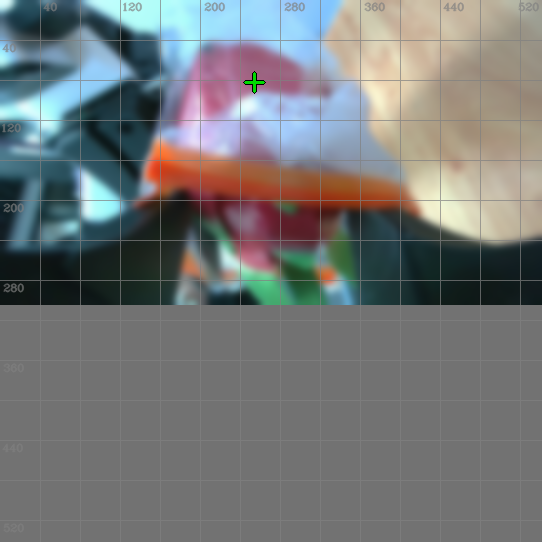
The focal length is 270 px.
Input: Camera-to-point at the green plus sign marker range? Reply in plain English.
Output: Seen from the camera, the point at the green plus sign marker lies at a depth of 11.6 centimetres.
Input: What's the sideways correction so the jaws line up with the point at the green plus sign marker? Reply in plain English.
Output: Lining my fingers up with the point at the green plus sign marker takes a sideways move of 0.5 centimetres to the left.
